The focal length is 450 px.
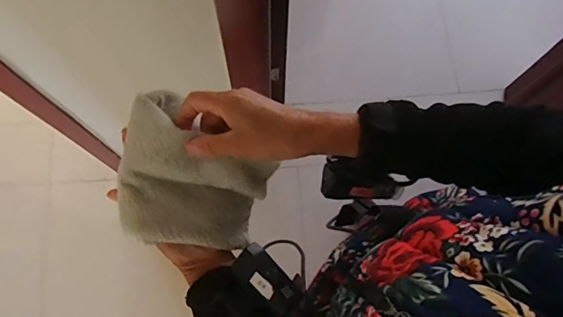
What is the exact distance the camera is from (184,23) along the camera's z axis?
2.079 ft

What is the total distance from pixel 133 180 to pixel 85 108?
0.490 m

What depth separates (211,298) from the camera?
421mm

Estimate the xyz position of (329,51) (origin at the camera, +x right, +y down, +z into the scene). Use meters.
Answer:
(0.239, -0.534, 2.210)

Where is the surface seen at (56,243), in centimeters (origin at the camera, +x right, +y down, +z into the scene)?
(-69.3, 26.1, 137.8)

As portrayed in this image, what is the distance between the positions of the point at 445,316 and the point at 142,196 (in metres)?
0.303

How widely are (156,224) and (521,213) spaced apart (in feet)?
1.009

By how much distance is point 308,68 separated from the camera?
7.400 feet

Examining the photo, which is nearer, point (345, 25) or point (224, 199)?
point (224, 199)

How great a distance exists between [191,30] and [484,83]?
1.628 metres

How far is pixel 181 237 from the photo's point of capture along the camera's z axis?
428 mm

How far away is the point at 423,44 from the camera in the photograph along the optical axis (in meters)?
1.976

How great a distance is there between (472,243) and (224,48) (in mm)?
517

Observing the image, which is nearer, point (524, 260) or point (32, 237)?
point (524, 260)

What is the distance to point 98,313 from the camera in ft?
4.628

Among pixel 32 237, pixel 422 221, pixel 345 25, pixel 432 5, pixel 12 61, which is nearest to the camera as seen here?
pixel 422 221

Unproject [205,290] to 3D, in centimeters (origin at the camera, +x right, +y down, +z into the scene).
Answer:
(-7.2, 12.6, 42.5)

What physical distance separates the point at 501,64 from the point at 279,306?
1.788m

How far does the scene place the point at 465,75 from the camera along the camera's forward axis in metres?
1.937

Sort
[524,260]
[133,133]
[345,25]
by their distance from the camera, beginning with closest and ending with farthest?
1. [524,260]
2. [133,133]
3. [345,25]

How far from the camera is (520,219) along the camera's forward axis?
25.2 cm

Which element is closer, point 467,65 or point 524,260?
point 524,260

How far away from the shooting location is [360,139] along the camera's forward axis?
38.5 centimetres
